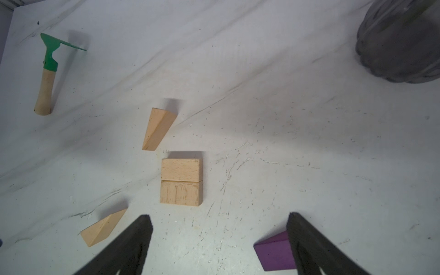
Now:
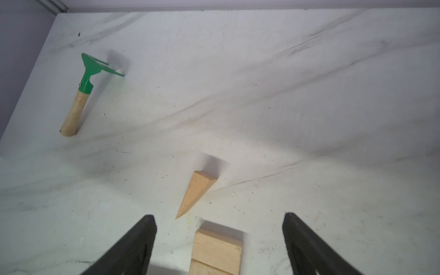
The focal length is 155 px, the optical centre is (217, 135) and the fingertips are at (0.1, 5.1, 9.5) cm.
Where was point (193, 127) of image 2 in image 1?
[152, 79]
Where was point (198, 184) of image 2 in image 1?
[156, 117]
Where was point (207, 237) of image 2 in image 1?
[171, 159]
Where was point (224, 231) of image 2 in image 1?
[187, 155]
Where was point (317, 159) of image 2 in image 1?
[254, 77]
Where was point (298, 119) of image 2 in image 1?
[236, 49]
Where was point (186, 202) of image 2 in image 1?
[148, 133]
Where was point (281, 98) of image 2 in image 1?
[222, 35]
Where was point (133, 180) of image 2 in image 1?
[107, 136]
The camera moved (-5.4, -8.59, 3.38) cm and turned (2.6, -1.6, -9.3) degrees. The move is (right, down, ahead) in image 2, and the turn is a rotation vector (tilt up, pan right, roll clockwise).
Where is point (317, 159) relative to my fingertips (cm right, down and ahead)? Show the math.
Match in image 1: (254, 77)
Lens distortion: small, but non-square pixels can throw off triangulation
Depth ≈ 19.3 cm
Right of the camera ≈ 12.6 cm
Down from the camera ≈ 2.9 cm
From the fingertips = (right, down, depth) − fingertips = (12.6, 2.9, 19.3) − (0.1, 5.1, 9.5) = (12.5, -2.2, 9.8) cm
Between the fingers? no
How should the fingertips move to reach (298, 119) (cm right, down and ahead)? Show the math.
Match in image 1: (236, 49)
Lens distortion: small, but non-square pixels can throw off triangulation
Depth ≈ 20.9 cm
Right of the camera ≈ 10.9 cm
Down from the camera ≈ -1.9 cm
From the fingertips = (right, down, depth) − fingertips = (10.9, -1.9, 20.9) − (0.1, 5.1, 9.5) = (10.8, -7.0, 11.4) cm
Between the fingers? no
